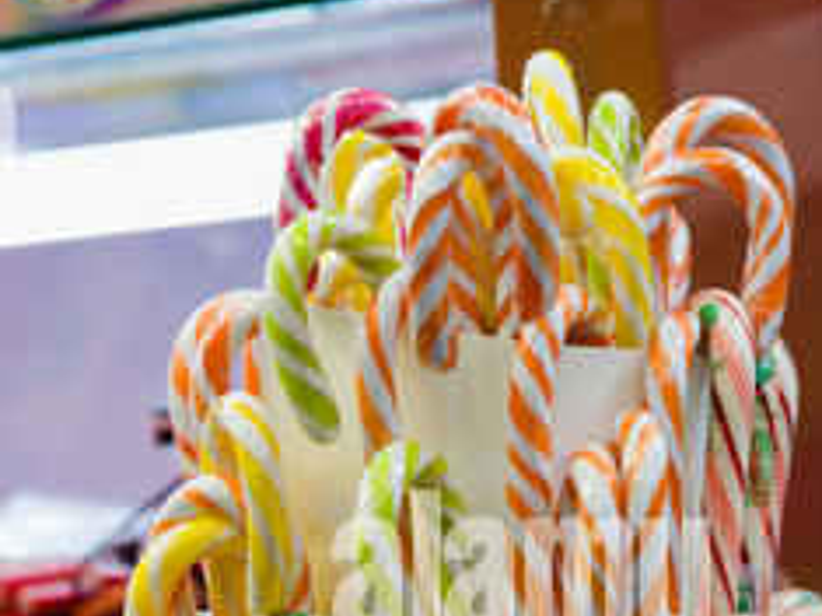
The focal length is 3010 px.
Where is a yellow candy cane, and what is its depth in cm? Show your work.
Position in the image: (260, 502)
Edges: (229, 397), (288, 610)
Apparent span = √((288 − 229)² + (610 − 397)²) = 221 px
Physical span ≈ 6.2 cm
Depth = focal length × physical span ÷ apparent span = 3010 × 6.2 ÷ 221 = 84.4 cm
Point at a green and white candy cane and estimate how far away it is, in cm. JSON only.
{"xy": [411, 568], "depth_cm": 82.5}
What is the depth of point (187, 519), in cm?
86.3
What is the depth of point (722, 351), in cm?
85.0
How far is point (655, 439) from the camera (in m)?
0.818
